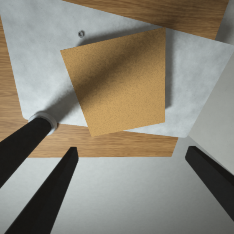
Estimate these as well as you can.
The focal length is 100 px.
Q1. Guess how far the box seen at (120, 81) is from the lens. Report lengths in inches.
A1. Approximately 11.0 in.

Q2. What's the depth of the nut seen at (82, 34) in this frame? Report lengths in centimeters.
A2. Approximately 28.3 cm.

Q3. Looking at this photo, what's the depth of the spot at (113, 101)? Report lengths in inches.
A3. Approximately 11.9 in.

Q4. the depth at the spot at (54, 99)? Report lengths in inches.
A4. Approximately 14.1 in.

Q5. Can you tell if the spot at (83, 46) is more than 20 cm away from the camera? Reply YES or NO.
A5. YES.

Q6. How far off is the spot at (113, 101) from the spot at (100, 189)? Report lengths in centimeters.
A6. Approximately 180.3 cm.

